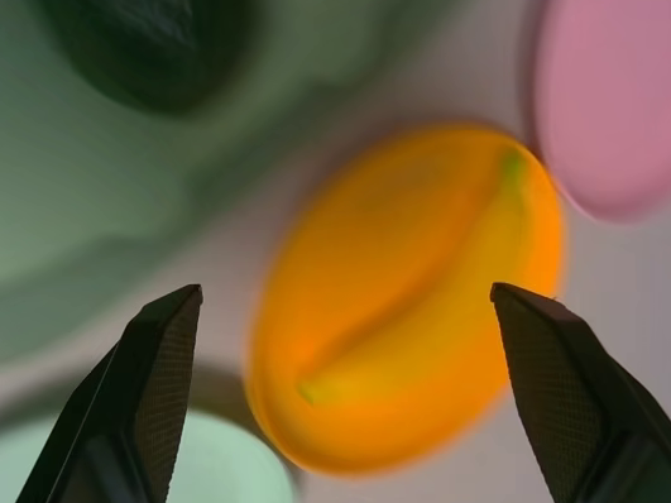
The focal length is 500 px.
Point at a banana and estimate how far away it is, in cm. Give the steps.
Pixel: (407, 348)
Opposite edges: (347, 400), (525, 214)
Size in the image = √((525 − 347)² + (400 − 214)²) = 257 px
Real size ≈ 14.0 cm
Depth = focal length × real size ÷ size in the image = 500 × 14.0 ÷ 257 = 27.2 cm
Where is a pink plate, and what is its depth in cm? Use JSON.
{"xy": [626, 68], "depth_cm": 25.9}
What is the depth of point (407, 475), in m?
0.312
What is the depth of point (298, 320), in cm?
23.4
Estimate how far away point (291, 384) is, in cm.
24.8
